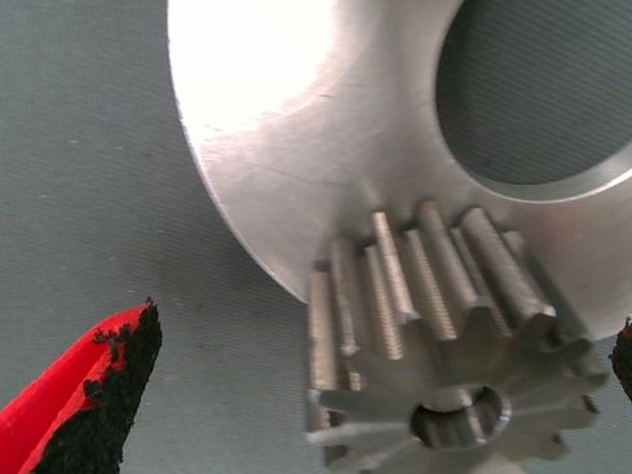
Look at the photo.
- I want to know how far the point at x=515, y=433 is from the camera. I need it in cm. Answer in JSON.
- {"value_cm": 8.5}
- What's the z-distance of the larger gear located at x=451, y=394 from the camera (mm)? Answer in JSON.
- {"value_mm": 85}
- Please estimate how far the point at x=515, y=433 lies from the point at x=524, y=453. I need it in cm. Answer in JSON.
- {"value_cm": 0.7}
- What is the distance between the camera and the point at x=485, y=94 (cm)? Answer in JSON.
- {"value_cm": 9.4}
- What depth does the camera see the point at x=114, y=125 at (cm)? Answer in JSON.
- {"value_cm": 9.5}
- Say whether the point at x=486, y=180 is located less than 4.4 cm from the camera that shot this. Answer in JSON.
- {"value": false}
